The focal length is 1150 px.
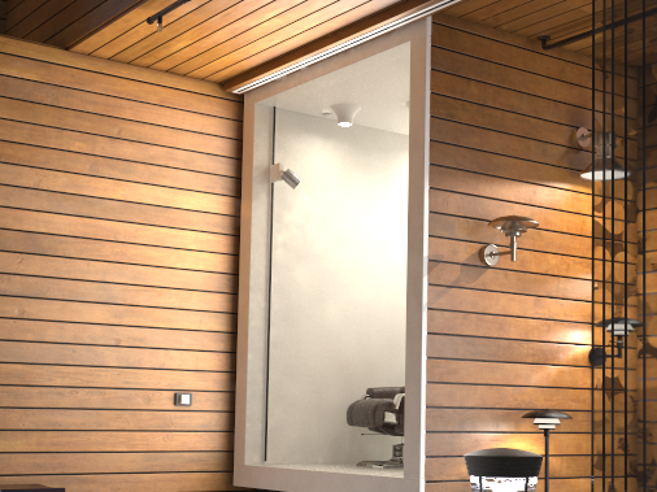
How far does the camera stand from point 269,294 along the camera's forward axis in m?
7.85

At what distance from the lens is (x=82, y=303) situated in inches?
288

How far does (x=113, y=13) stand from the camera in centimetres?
687

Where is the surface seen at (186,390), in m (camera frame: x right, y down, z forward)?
(-0.94, 0.96, 7.67)

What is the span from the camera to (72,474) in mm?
7169

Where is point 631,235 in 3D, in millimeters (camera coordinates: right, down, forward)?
(996, -36, 3730)

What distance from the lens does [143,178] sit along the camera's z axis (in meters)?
7.65

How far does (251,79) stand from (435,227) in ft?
6.66

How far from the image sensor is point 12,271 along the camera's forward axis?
7.10 m

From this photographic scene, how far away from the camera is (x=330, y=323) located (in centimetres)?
813

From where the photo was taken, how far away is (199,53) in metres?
7.45

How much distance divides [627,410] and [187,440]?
4.46 metres

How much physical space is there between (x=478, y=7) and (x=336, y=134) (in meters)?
2.14

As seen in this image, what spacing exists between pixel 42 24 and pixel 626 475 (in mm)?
5570

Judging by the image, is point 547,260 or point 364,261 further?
point 364,261

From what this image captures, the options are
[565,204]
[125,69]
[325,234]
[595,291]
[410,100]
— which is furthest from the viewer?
[325,234]

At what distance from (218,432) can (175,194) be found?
162 centimetres

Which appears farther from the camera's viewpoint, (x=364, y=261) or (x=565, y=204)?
(x=364, y=261)

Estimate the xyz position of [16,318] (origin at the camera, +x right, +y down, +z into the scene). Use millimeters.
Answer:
(-1881, 445, 7093)

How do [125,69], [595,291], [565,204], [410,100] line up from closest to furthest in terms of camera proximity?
[595,291]
[410,100]
[565,204]
[125,69]

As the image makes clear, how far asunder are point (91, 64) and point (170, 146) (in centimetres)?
72

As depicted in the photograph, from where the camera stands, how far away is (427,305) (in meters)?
6.25

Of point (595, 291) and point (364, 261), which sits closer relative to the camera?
point (595, 291)
